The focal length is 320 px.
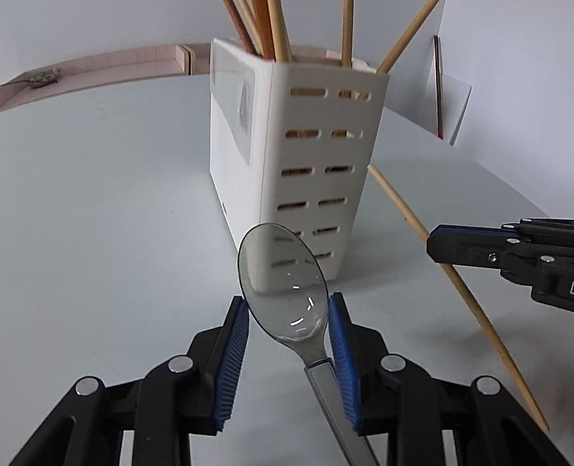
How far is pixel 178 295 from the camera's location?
0.215 metres

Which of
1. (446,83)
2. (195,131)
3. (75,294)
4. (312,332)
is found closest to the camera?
(312,332)

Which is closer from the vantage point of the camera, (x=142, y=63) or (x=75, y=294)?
(x=75, y=294)

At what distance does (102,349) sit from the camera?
0.551 feet

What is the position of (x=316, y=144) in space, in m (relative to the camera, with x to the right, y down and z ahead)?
(0.016, -0.048, 0.169)

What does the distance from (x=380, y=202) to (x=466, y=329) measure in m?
0.183

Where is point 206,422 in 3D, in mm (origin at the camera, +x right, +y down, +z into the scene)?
(-20, 46, 65)

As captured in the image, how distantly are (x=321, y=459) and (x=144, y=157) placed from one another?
0.391 meters

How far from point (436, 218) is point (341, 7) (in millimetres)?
1701

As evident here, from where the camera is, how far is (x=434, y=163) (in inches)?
18.92

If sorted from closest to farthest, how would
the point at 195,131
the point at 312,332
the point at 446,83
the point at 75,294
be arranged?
the point at 312,332 → the point at 75,294 → the point at 195,131 → the point at 446,83

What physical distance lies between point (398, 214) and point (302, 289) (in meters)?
0.239

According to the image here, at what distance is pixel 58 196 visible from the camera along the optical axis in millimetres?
294

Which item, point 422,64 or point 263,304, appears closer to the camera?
point 263,304

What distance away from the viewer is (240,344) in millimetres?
106

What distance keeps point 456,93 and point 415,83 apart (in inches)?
13.21

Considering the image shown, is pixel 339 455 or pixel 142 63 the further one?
pixel 142 63

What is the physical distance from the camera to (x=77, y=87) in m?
0.863

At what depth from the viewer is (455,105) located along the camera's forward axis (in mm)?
1760

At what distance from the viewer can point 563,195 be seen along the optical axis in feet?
3.896

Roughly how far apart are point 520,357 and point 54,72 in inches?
68.07

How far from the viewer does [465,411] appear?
0.063m

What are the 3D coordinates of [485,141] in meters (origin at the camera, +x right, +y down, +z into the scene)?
(1.214, -0.563, 1.615)
